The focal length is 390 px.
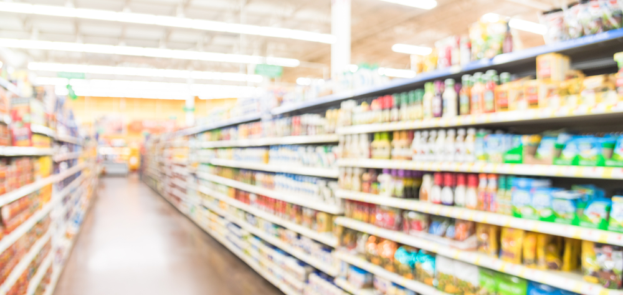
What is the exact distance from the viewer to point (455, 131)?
241 cm

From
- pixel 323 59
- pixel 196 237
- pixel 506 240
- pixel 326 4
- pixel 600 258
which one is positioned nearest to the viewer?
pixel 600 258

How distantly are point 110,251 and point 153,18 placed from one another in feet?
15.2

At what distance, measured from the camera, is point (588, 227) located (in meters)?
1.75

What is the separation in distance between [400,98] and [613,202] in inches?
55.7

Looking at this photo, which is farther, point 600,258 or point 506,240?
point 506,240

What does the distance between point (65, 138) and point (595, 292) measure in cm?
664

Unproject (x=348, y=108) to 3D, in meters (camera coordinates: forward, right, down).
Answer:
(3.27, 0.31, -0.33)

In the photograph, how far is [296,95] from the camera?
4234 mm

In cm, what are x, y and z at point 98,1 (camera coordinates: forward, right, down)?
(1042, -573, -392)

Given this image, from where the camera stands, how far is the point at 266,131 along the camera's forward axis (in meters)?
4.80

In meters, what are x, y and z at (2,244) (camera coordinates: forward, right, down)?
(2.64, -2.11, 0.66)

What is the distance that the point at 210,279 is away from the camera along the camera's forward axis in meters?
4.71

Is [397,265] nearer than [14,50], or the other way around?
[397,265]

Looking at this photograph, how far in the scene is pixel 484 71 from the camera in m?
2.36

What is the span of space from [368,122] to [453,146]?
83 cm

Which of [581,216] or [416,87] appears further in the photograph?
[416,87]

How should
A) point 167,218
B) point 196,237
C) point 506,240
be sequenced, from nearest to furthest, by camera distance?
point 506,240
point 196,237
point 167,218

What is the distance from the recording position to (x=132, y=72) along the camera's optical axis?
1496 cm

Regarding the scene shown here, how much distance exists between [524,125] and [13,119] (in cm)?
400

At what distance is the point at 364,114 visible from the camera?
3.10 meters

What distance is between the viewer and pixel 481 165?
84.9 inches

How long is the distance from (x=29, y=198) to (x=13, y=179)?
2.00ft
